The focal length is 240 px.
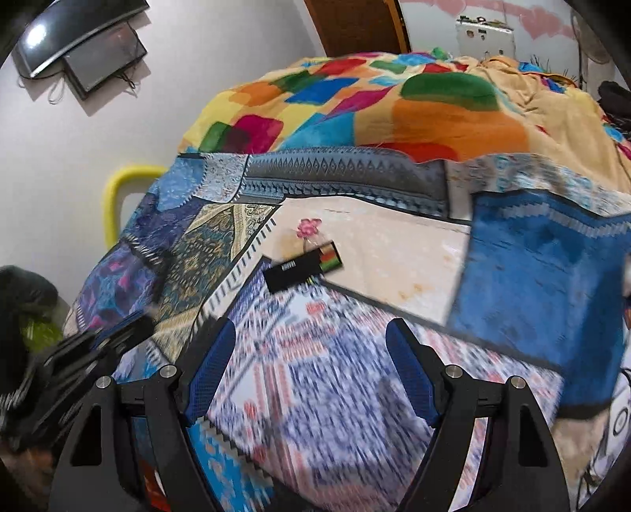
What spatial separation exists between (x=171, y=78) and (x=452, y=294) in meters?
1.522

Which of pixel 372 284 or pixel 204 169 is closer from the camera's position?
pixel 372 284

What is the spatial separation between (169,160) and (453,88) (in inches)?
51.26

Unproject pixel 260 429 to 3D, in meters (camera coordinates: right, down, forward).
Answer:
(-0.039, 0.138, 0.162)

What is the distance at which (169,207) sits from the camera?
1.690ft

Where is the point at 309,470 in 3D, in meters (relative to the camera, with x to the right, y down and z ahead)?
(0.001, 0.157, 0.132)

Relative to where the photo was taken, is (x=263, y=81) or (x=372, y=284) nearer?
(x=372, y=284)

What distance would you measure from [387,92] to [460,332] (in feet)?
1.049

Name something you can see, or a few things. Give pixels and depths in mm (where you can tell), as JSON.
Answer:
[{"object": "dark bag", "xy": [24, 299]}, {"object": "pink flower", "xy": [308, 229], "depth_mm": 233}, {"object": "colourful blanket", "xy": [355, 102]}, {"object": "yellow rail", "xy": [114, 193], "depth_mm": 827}]

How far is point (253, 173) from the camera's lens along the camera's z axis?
45.9 cm

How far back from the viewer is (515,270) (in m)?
0.155

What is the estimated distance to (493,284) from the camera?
0.159 metres

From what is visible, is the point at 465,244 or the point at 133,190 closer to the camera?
the point at 465,244

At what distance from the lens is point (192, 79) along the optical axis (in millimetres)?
1004

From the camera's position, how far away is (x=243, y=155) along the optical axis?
48.6cm

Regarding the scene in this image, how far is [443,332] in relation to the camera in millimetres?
158

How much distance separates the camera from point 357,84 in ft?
1.412

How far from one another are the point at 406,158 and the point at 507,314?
20.5 cm
